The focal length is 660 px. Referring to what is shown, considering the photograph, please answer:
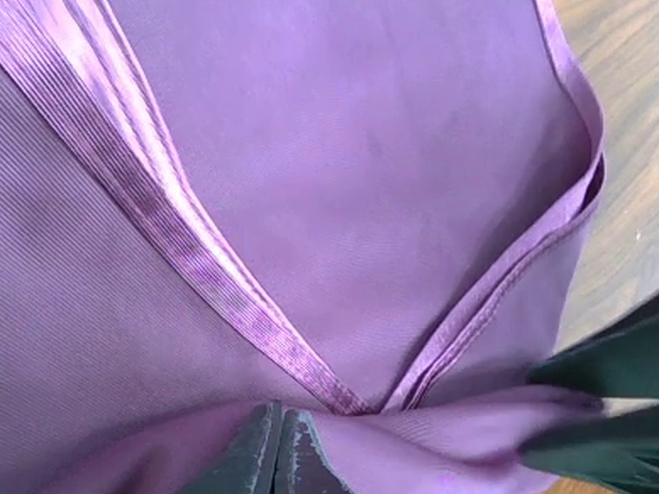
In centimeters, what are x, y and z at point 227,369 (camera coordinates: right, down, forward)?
(-2.3, 2.8, 14.9)

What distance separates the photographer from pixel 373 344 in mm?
192

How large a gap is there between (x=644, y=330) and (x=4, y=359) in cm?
19.0

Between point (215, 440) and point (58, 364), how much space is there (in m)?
0.036

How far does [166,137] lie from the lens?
0.134 meters

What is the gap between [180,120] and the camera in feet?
0.449

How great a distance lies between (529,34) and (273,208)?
0.135 metres

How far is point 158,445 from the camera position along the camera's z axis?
0.129m

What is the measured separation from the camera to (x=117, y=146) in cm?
12.3

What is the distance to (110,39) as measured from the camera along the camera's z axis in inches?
4.84

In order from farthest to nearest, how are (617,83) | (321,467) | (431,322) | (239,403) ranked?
(617,83) > (431,322) > (239,403) > (321,467)

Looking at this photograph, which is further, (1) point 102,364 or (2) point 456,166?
(2) point 456,166

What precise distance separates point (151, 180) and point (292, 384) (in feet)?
0.214

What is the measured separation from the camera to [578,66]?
27.0 cm

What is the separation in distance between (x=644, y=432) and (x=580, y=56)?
15.7 cm

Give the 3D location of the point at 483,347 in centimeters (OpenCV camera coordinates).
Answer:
(5.5, 3.6, 23.3)

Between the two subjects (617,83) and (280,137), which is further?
(617,83)

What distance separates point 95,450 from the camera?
12.8 cm

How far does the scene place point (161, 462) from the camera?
127mm

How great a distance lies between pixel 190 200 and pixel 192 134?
1.4 cm

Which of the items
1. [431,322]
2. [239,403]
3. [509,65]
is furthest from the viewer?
[509,65]

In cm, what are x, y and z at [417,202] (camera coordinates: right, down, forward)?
(2.7, -1.3, 20.3)
